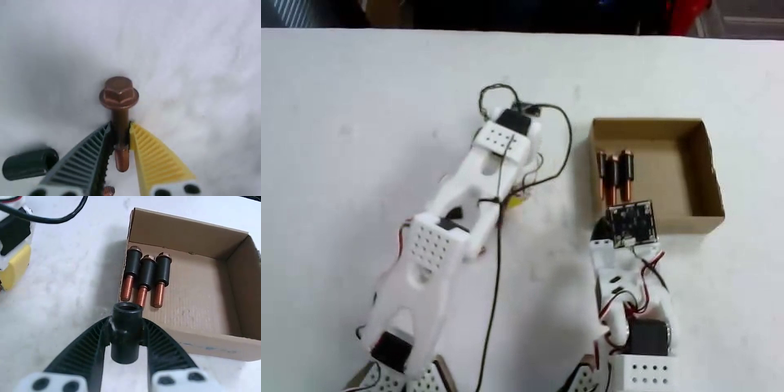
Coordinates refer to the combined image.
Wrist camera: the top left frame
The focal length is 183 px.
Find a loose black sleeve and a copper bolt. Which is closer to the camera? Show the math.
Loose black sleeve: at (29, 163), depth ≈ 12.6 cm
Copper bolt: at (118, 98), depth ≈ 9.7 cm
Depths: 9.7 < 12.6
Closer: copper bolt
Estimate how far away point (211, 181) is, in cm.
15.4
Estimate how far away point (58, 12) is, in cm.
9.1
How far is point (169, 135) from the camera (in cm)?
12.9
